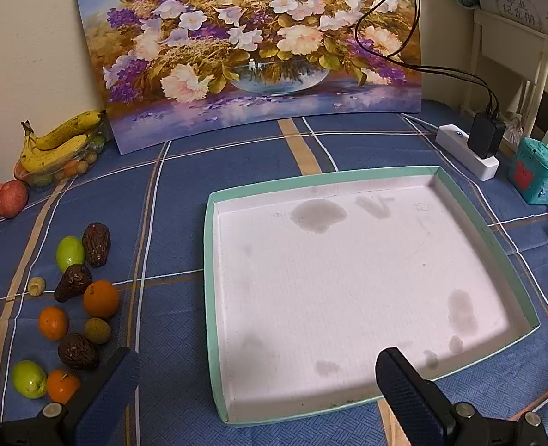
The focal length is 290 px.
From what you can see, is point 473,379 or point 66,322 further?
point 66,322

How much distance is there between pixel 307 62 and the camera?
1.430 ft

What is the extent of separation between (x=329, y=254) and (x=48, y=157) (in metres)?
0.524

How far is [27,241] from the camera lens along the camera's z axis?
33.9cm

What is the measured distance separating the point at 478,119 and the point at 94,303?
1.778 feet

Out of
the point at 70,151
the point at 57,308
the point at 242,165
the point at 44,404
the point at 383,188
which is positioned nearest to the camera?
the point at 44,404

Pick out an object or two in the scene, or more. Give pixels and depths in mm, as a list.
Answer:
- power strip (470,155): 364 mm
- flower painting (253,44): 408 mm

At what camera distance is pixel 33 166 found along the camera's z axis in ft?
1.320

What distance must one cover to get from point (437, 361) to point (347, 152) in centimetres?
29.5

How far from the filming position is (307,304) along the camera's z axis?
0.237 meters

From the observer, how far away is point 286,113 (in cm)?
48.3

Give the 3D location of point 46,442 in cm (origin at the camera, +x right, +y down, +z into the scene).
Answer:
(-5.5, 5.0, 3.6)

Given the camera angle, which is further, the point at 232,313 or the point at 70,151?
the point at 70,151

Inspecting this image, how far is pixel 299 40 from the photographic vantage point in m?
0.413

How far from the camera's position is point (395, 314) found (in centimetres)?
22.2

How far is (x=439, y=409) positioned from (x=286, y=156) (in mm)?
363

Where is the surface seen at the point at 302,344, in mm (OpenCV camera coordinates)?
(24, 96, 211)

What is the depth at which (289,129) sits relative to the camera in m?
0.454
